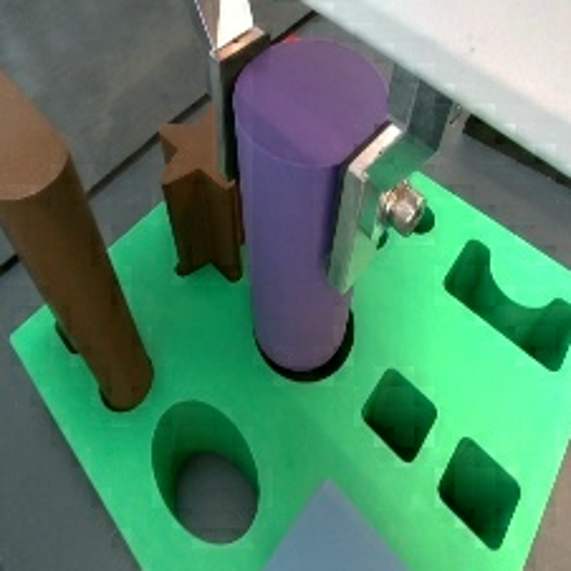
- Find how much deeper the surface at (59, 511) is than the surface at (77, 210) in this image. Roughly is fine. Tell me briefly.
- Depth difference is 9 centimetres.
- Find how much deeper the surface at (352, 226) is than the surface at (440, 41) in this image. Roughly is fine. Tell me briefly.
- Depth difference is 5 centimetres.
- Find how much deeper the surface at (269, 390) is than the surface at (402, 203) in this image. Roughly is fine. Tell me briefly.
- Depth difference is 7 centimetres.
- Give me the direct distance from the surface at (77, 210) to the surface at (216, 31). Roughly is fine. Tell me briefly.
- Roughly 6 centimetres.
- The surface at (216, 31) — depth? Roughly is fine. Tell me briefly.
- Somewhere near 13 centimetres.
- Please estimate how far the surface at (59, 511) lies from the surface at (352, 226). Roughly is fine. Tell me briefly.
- It's about 20 centimetres.
